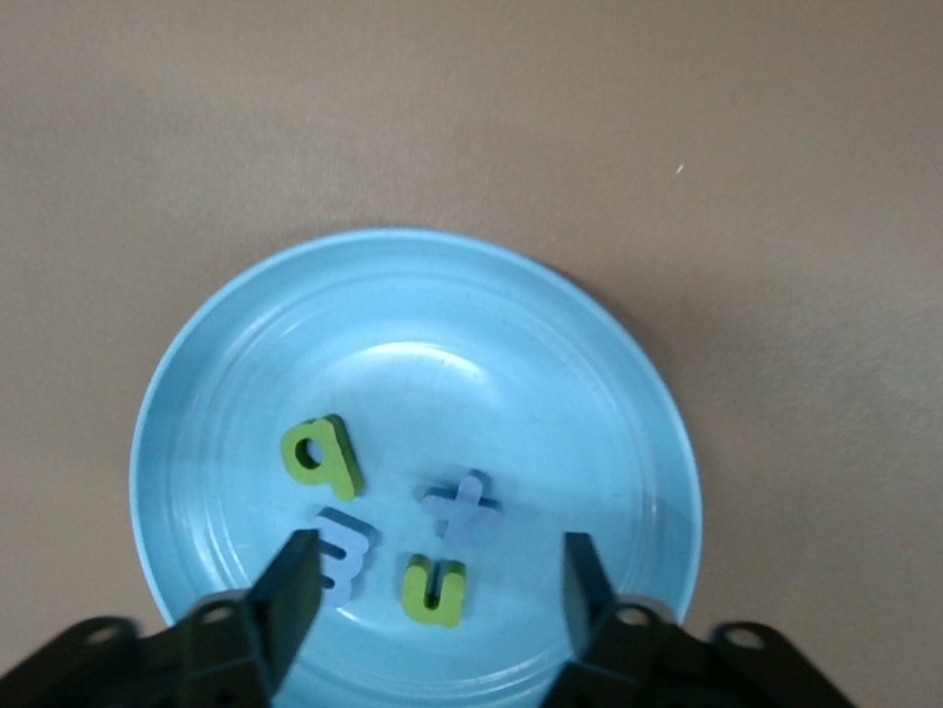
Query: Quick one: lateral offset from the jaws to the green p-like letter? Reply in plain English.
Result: The horizontal offset in the image from the tool tip to the green p-like letter is 2 in left.
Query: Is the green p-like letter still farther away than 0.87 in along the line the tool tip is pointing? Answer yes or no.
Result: yes
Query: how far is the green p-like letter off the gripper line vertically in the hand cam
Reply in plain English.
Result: In tool coordinates, the vertical delta from the gripper's pointing axis to the green p-like letter is 1 in up.
